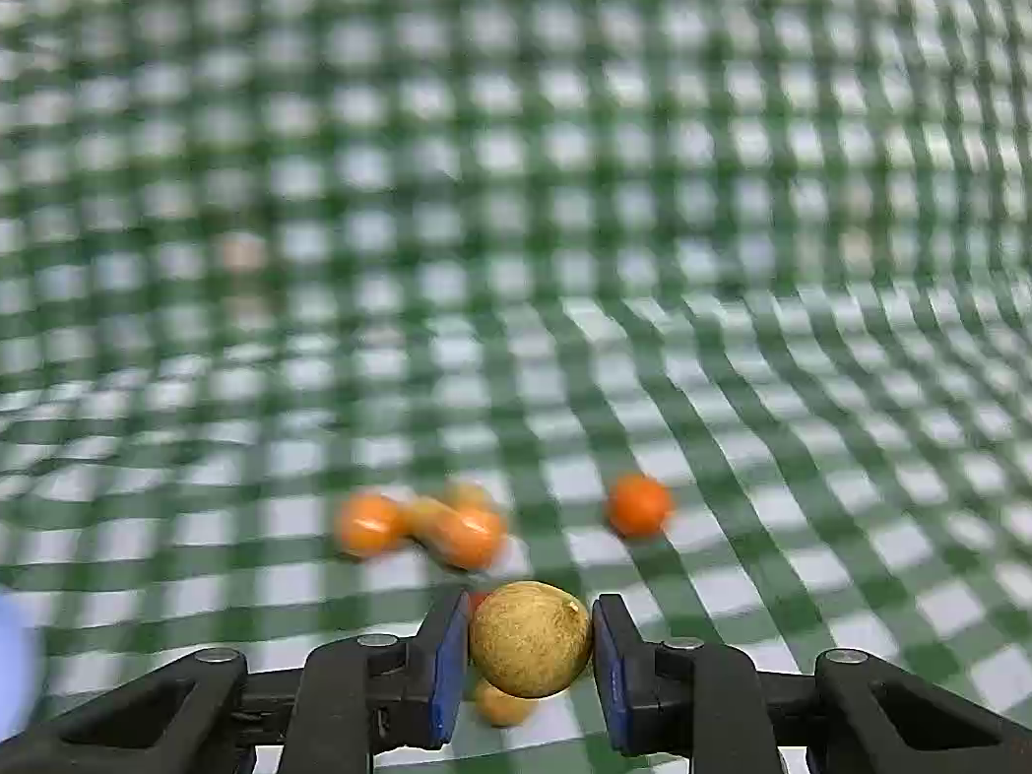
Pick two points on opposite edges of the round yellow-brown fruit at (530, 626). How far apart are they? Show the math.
True span ≈ 2.1 cm
Edge pixels: (530, 581), (530, 699)
Apparent span = 699 - 581 = 118 px
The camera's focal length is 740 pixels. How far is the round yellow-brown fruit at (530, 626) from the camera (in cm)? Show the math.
Distance = focal length * true span / apparent span = 740 * 2.1 / 118 = 13.2 cm
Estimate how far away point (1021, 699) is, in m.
0.29
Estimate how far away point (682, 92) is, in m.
0.61
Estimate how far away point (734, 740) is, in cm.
7.2
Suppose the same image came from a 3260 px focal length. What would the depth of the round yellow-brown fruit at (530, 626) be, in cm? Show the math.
Distance = focal length * true span / apparent span = 3260 * 2.1 / 118 = 58.0 cm
